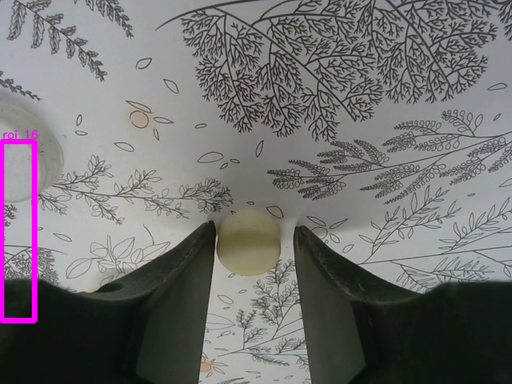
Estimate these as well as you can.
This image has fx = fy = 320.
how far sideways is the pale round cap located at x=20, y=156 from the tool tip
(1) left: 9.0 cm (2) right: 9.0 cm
1
